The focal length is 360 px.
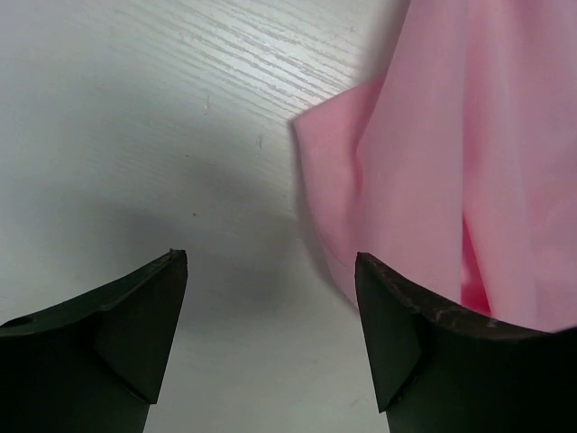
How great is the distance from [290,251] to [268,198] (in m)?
0.03

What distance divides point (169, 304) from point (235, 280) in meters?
0.08

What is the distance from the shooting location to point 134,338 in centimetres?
10.0

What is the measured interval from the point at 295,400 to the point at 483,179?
182 millimetres

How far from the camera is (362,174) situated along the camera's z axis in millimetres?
172

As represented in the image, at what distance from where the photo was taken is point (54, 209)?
0.596 ft

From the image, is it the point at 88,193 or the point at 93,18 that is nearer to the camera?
the point at 93,18

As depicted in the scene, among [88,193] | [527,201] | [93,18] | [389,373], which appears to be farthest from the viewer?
[527,201]

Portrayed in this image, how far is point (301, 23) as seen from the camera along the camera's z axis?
17.0 centimetres

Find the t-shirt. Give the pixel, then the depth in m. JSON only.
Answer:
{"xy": [451, 170], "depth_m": 0.161}

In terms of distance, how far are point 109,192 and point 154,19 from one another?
8.7 centimetres

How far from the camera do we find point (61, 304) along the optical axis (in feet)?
0.30

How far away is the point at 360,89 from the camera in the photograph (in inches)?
7.02

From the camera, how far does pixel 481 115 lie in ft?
0.62

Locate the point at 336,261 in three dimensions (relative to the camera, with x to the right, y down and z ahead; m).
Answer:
(0.028, 0.021, 0.181)

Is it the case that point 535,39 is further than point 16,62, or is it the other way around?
point 535,39

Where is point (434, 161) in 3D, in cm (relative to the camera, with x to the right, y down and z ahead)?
(6.9, -2.6, 15.9)

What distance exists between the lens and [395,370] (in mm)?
95
